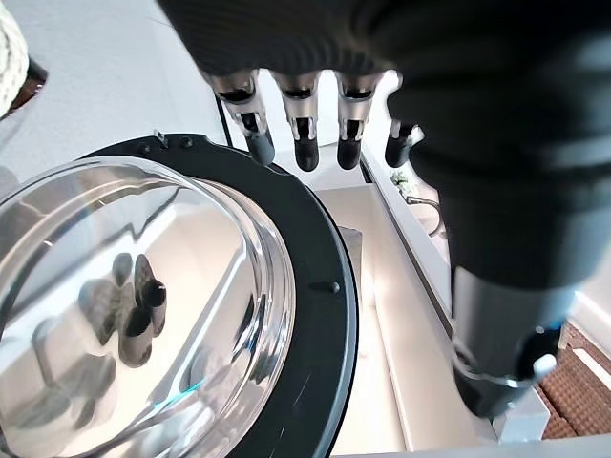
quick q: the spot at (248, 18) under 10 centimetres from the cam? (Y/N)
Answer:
Y.
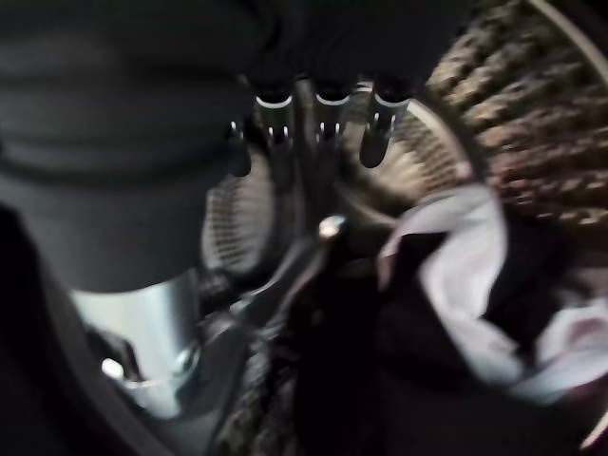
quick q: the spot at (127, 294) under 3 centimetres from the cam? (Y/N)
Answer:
N.
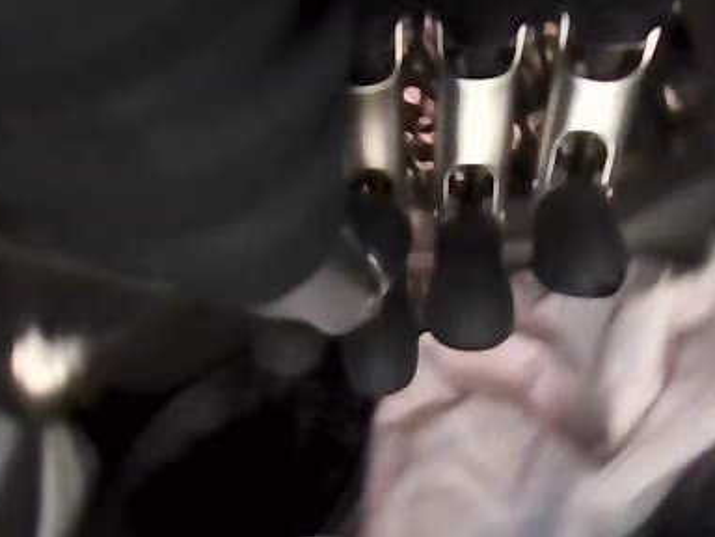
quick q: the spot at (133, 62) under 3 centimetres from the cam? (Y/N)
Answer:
N.
